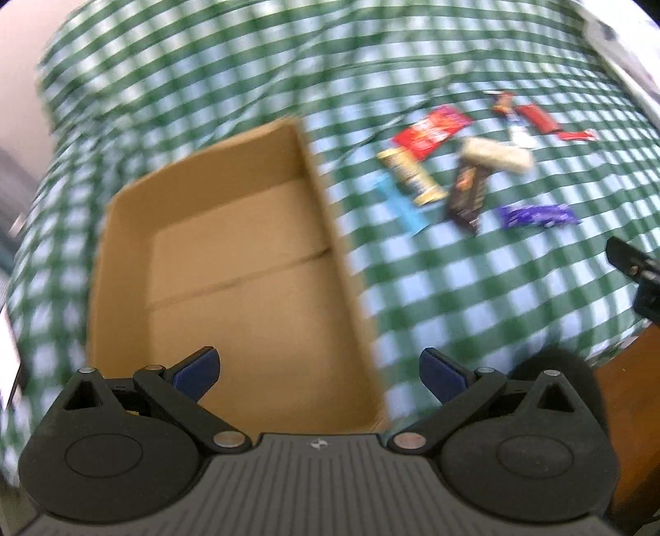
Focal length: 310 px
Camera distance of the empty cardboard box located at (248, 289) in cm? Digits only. 35.4
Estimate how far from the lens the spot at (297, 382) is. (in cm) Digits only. 29.8
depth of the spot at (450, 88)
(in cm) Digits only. 46.1
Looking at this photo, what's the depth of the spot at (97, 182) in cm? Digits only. 41.6
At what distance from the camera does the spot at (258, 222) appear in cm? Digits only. 39.1
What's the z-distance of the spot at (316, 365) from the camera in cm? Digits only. 30.1
